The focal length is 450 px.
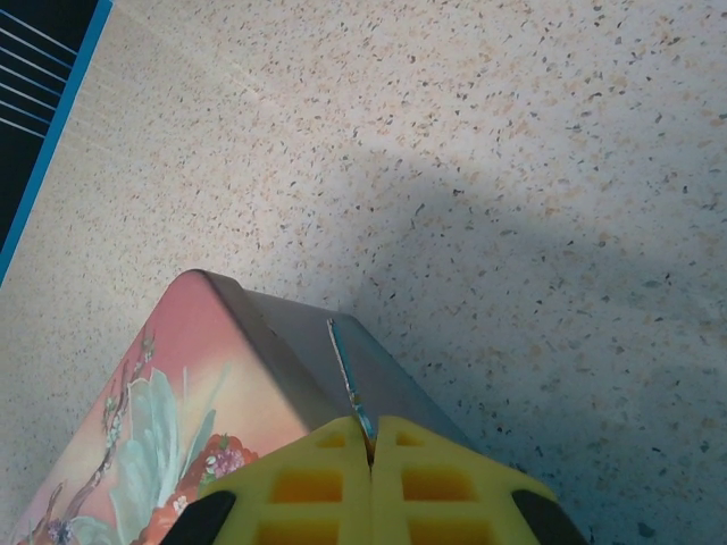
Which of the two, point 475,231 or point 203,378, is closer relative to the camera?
point 203,378

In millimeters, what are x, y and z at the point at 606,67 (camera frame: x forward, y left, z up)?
(167, -92, 80)

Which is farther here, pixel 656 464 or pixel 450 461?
pixel 656 464

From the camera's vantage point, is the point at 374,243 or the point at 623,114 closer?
the point at 623,114

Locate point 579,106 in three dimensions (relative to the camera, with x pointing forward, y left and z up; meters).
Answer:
(0.170, -0.083, 0.066)

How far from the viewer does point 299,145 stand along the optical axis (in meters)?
0.26

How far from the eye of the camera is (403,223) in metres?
0.20

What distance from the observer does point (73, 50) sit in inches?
21.35

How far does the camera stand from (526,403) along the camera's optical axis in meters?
0.16

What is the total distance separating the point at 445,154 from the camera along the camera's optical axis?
19.9 centimetres

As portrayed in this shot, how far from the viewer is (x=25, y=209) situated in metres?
0.53

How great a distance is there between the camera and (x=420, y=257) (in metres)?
0.20

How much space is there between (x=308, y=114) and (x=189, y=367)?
0.18m

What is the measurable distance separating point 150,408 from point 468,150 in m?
0.16

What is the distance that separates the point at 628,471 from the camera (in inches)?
5.35

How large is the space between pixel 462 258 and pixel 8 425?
44.8cm

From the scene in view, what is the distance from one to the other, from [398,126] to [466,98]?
0.04 meters

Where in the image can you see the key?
[347, 376]
